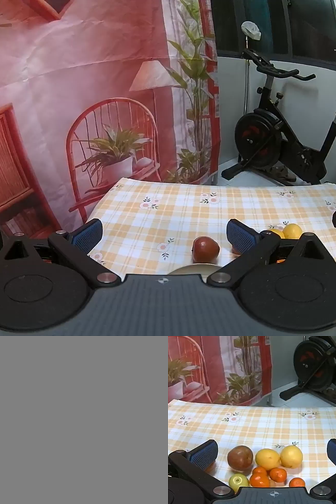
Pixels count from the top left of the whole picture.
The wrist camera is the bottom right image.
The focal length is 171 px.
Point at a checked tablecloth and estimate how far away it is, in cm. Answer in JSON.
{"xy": [271, 424], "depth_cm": 56.4}
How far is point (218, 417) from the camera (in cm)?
60.4
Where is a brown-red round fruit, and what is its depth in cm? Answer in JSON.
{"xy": [239, 458], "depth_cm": 38.5}
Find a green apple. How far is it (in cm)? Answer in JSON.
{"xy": [238, 480], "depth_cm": 34.0}
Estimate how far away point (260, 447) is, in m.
0.475
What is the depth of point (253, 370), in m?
1.099
